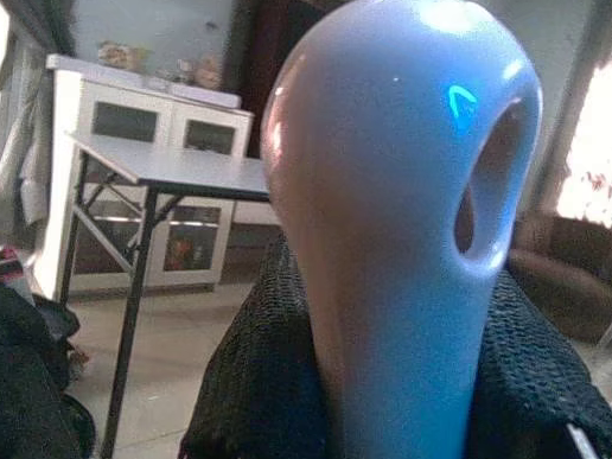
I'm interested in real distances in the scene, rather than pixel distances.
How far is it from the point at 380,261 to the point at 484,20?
3.4cm

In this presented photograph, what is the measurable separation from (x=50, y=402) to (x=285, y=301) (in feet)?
3.520

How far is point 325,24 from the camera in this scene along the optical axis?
6.2 cm

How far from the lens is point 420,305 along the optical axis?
2.16 inches

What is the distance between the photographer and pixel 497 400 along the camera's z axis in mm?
62

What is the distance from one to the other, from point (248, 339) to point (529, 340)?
3.7 cm

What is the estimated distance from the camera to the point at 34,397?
3.170 feet

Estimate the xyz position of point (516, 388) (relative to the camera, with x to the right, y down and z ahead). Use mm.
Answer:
(27, 20, 61)

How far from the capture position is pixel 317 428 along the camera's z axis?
63 mm

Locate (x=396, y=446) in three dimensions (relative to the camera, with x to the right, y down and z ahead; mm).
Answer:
(11, 27, 61)

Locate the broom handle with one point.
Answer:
[409, 163]

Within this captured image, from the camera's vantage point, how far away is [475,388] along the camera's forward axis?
64 millimetres

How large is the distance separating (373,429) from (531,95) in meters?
0.046

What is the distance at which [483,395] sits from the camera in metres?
0.063

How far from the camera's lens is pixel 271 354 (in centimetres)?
6.4
